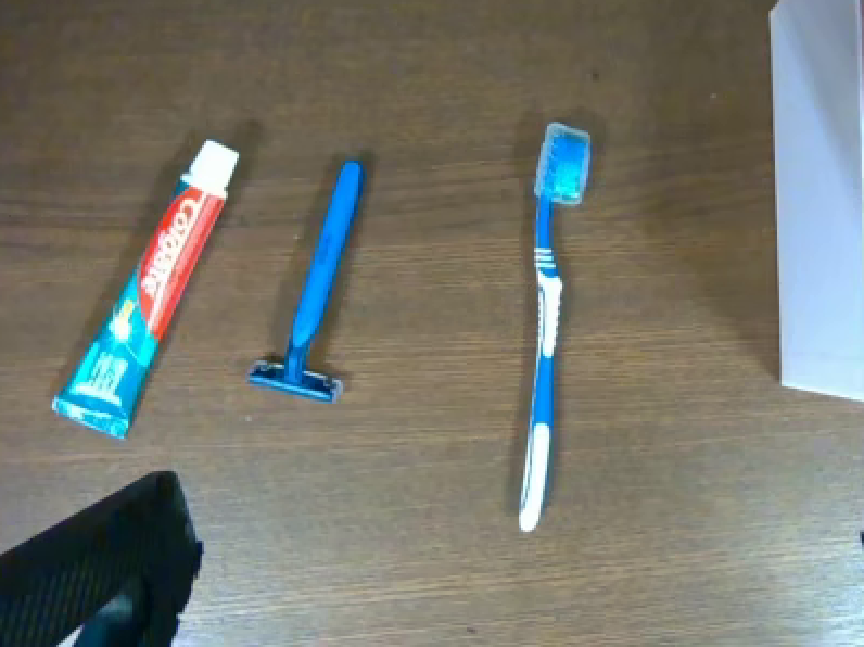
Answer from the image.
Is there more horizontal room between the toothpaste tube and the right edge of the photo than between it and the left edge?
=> Yes
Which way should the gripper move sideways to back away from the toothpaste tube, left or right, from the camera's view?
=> Right
